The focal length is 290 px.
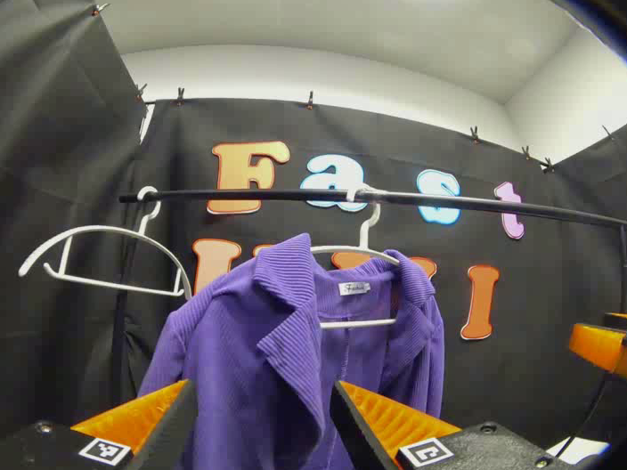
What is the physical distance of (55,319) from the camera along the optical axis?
0.432 metres

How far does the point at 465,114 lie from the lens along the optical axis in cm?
148.9

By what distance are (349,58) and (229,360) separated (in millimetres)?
2122

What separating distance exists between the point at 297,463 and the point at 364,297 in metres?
0.240

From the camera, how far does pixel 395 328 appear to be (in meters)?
0.365

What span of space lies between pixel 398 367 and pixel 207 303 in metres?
0.284

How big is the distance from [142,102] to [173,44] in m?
1.068

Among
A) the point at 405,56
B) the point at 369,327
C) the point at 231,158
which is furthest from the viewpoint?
the point at 405,56

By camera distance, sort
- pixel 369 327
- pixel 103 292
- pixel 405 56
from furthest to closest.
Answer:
pixel 405 56 → pixel 103 292 → pixel 369 327

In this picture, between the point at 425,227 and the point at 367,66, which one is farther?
the point at 367,66

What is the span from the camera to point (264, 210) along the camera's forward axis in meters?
0.851

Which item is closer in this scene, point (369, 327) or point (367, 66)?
point (369, 327)

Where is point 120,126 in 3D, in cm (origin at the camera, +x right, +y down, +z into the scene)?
(-62.2, -43.0, 72.6)

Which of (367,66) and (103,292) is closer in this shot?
(103,292)

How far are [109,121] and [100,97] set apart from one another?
4.09 inches

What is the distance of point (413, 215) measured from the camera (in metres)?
0.938

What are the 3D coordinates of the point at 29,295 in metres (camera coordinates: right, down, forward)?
(-0.589, 0.138, 0.359)

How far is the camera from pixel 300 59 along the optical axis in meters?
1.566

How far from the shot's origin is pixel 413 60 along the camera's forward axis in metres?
1.620

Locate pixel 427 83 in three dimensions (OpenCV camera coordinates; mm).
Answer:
(866, -1224, 1649)

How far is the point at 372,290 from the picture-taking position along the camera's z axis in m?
0.369

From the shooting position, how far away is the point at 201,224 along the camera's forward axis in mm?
839

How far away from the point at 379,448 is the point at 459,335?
0.908m
